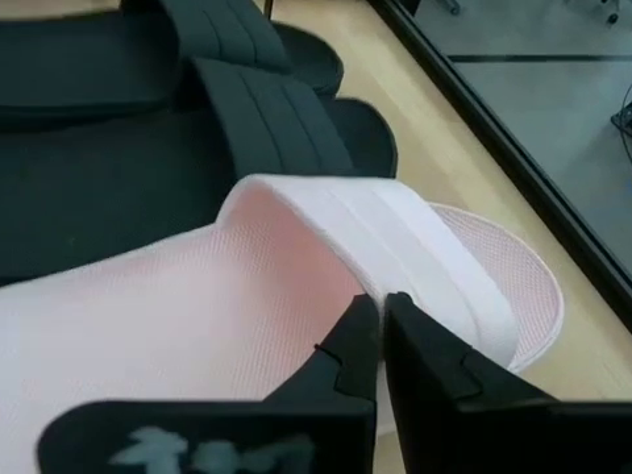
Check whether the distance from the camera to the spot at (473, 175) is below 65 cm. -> yes
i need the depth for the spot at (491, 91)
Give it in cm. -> approx. 212.0 cm
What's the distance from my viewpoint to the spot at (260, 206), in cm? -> approx. 16.5 cm
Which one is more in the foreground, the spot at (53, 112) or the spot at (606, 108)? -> the spot at (53, 112)
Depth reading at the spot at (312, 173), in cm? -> approx. 19.1 cm
